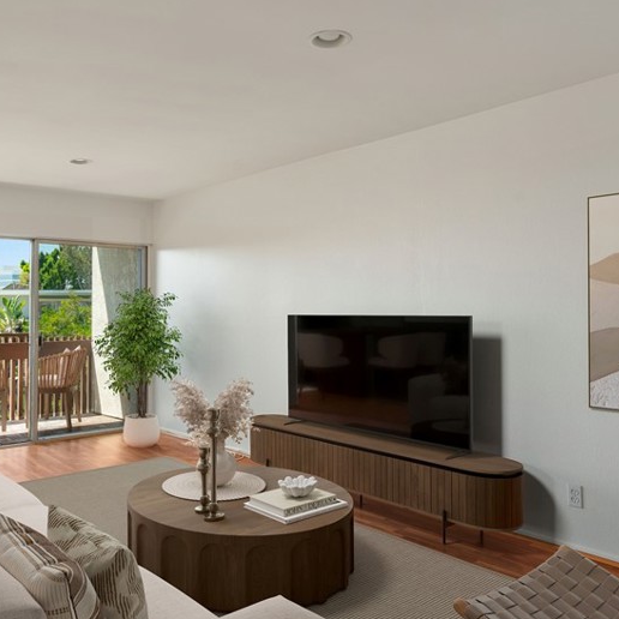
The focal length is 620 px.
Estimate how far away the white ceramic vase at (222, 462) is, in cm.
308.6
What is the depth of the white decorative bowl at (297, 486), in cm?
289.1
